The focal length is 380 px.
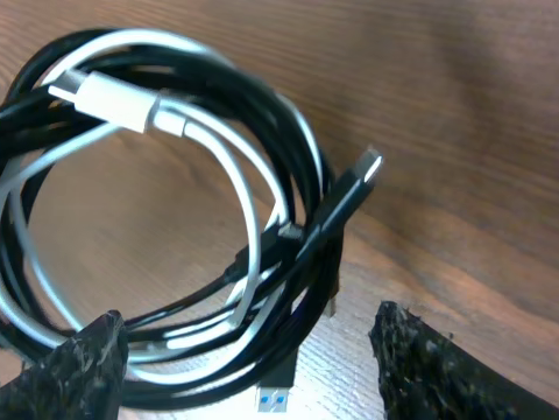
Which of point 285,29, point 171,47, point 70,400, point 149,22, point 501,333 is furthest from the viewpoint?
point 149,22

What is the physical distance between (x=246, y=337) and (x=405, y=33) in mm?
226

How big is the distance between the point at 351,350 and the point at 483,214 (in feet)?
0.351

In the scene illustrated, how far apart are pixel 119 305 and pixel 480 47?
30.8cm

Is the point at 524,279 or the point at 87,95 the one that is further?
the point at 524,279

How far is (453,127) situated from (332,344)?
0.483 feet

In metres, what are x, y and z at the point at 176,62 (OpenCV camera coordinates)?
(-0.025, -0.036, 0.090)

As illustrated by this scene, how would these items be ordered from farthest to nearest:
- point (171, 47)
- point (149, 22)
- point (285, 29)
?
point (149, 22) > point (285, 29) > point (171, 47)

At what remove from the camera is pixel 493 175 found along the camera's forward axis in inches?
8.71

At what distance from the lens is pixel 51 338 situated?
0.103 metres

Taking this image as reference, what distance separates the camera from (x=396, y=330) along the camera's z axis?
8.4cm

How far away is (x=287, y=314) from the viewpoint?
0.121 meters

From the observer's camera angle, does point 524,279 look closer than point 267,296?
No

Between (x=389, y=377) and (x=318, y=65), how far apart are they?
0.230m

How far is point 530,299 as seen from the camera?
20.5 centimetres

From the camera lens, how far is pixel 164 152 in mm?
306

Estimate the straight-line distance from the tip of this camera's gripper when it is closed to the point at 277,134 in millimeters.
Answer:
58

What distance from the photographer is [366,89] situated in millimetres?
256

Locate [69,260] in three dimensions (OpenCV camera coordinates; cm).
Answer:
(-19.0, 4.6, 32.2)

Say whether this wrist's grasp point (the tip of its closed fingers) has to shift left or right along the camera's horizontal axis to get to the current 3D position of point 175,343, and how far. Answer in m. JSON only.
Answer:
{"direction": "left", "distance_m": 0.022}

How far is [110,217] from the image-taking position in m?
0.314

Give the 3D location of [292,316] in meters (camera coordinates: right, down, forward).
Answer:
(0.004, 0.034, 0.122)

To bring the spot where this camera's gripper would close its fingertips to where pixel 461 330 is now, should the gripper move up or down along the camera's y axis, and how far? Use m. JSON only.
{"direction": "down", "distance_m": 0.030}

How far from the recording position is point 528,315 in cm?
20.4

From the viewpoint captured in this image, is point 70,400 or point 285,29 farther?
point 285,29

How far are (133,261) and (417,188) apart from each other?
217 millimetres

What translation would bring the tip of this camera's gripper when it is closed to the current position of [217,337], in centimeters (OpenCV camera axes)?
(-0.9, 0.5, 2.2)
